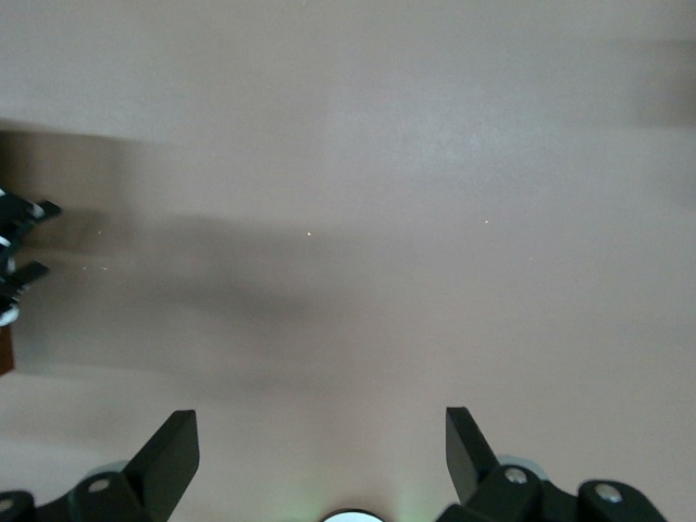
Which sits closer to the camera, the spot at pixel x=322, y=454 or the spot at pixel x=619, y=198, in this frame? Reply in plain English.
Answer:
the spot at pixel x=619, y=198
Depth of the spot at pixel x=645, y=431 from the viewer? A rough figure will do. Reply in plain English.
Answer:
0.62 m or so.
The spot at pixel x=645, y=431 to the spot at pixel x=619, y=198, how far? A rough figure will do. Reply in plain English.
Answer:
About 0.35 m apart.
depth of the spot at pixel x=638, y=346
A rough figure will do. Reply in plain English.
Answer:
It's roughly 0.60 m from the lens.
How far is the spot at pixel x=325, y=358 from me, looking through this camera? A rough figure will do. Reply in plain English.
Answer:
0.64 m.
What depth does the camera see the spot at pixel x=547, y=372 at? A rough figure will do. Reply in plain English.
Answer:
About 0.61 m.
